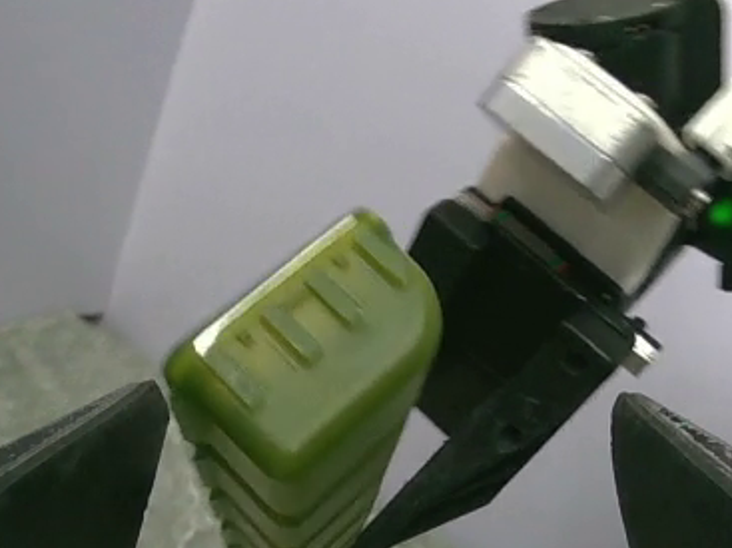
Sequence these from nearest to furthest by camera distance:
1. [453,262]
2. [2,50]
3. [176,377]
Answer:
[176,377], [453,262], [2,50]

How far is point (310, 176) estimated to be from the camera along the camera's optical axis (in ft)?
2.955

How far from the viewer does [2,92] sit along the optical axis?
801mm

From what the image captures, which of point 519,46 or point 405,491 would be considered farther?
point 519,46

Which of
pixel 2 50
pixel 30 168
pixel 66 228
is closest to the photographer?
pixel 2 50

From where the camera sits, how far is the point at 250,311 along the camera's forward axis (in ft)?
0.340

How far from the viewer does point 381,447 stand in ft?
0.429

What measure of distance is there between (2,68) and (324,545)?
2.466 feet

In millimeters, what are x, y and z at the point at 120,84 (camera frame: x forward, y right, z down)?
(915, -277, -214)

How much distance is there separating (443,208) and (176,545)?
54.3cm

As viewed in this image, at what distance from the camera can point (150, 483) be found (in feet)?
0.482

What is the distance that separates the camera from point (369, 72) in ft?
2.809

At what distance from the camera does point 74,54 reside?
0.849m

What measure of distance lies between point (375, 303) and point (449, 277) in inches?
5.19

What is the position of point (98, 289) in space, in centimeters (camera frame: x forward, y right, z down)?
(103.8, -34.6, 2.2)

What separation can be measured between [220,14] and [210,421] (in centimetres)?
89.9

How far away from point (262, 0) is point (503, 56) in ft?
0.960

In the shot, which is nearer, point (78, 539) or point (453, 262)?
point (78, 539)

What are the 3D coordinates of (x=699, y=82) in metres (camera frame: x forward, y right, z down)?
(0.282, 0.122, -0.070)

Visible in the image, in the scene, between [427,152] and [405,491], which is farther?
[427,152]

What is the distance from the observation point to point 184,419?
112 mm

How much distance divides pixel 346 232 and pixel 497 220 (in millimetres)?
133

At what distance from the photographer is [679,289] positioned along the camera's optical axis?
735mm
